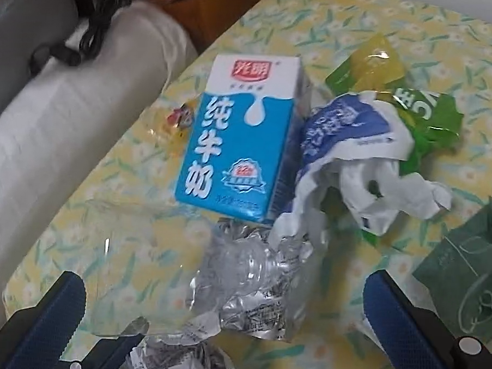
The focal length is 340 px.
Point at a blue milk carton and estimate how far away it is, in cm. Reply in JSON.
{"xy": [241, 164], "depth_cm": 19.9}
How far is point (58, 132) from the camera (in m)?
0.303
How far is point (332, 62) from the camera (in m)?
0.290
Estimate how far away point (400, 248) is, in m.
0.192
